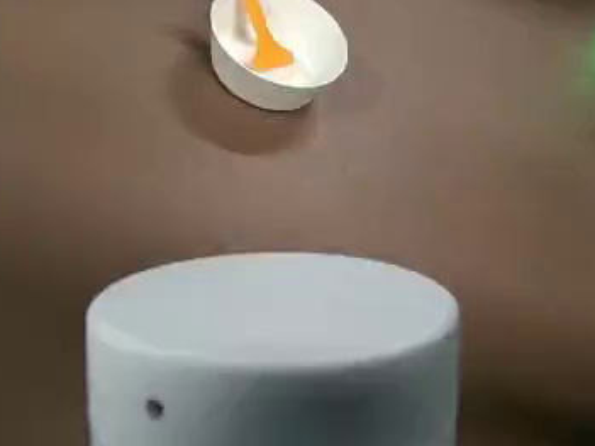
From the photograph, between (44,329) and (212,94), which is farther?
(212,94)

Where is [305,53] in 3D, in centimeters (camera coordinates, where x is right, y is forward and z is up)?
(0.8, 56.9, 14.7)

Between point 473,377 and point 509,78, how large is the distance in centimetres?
36.0

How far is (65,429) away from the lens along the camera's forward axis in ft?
1.214

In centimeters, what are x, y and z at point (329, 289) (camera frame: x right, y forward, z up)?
(0.5, 10.6, -1.1)

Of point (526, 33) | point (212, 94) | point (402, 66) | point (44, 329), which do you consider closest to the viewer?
point (44, 329)

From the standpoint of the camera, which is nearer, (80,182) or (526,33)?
(80,182)

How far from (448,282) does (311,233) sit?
0.390ft

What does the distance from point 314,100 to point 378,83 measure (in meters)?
0.079

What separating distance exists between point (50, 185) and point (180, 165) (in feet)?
0.302

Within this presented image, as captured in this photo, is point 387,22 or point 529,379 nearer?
point 529,379

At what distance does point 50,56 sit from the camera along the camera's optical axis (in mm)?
500

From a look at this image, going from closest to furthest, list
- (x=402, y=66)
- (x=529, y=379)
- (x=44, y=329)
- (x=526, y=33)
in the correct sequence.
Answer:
1. (x=44, y=329)
2. (x=529, y=379)
3. (x=402, y=66)
4. (x=526, y=33)

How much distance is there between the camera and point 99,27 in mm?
531

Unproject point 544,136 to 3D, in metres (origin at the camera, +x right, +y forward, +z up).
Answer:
(0.256, 0.666, 0.089)

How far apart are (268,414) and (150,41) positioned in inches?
20.11

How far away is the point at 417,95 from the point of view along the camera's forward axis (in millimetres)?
628

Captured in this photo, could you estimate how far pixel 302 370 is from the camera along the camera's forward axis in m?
0.077

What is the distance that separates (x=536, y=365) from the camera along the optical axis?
0.508m

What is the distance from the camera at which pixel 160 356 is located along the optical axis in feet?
0.260

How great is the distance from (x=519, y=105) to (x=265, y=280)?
0.630m

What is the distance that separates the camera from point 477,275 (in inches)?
21.06

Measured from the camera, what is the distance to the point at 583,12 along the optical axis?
83.9 centimetres
